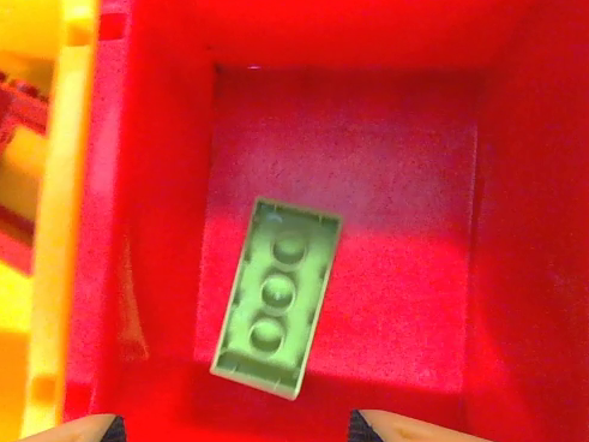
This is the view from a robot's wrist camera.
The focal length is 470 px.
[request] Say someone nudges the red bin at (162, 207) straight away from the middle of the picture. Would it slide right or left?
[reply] left
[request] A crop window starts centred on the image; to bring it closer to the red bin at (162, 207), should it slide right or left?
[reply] left
